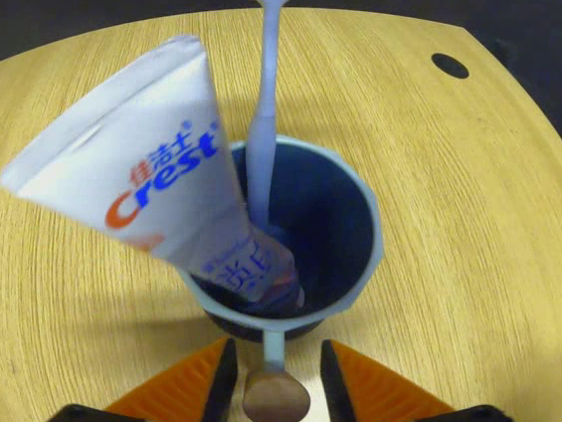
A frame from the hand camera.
How far off is the table seen at column 497, row 242 from whoever took this picture?
[A] 24.5 cm
[B] 120.8 cm
[C] 41.7 cm
[D] 71.0 cm
[A] 24.5 cm

What's the z-distance of the surface at column 298, row 43 from the camera?
[A] 69.7 cm
[B] 144.4 cm
[C] 33.6 cm
[C] 33.6 cm

What's the as-the-crow-flies distance from the table seen at column 497, row 242 to the surface at column 464, row 194?
[A] 1.7 cm
[B] 11.6 cm
[C] 6.1 cm
[D] 3.2 cm
[C] 6.1 cm

